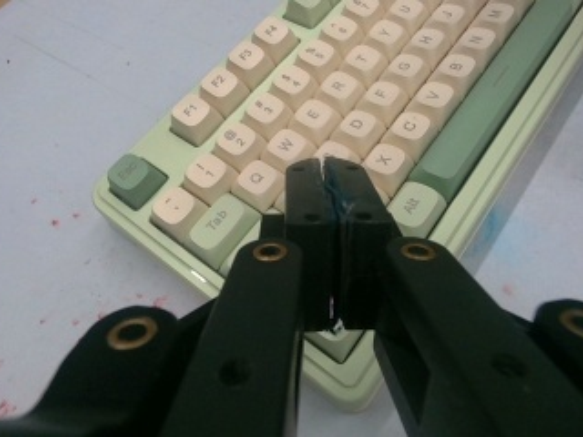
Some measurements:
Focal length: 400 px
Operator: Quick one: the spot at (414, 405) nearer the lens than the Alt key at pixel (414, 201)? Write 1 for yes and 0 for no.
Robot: 1
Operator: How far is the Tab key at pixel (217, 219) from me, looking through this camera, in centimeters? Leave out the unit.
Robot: 15.1
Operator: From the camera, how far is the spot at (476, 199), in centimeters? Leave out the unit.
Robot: 14.6
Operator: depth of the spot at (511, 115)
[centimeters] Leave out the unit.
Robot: 15.8
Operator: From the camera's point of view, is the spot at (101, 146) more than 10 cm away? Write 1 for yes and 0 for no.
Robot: 1
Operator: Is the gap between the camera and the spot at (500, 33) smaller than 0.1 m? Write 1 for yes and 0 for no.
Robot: 0
